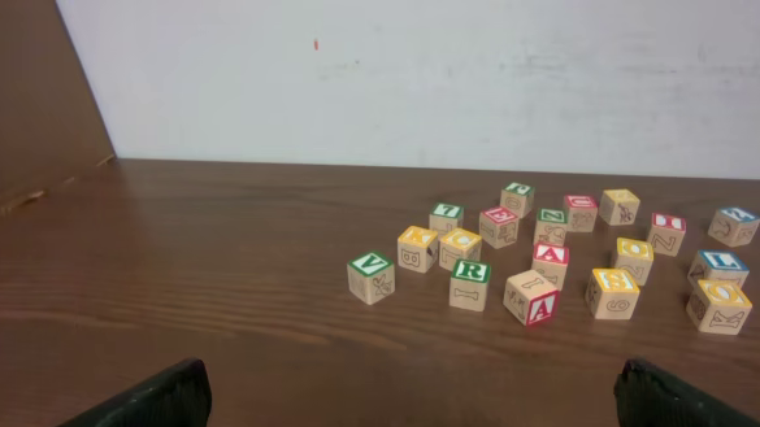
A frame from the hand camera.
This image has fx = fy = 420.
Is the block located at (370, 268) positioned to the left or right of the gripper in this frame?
left
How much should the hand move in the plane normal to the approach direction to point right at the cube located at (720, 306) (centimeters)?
right 23.8, down 11.9
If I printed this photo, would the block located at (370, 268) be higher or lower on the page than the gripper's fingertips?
higher
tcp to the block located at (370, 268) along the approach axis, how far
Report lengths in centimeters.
24.0
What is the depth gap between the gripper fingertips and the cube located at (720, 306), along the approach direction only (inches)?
7.6
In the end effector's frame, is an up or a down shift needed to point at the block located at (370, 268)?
down
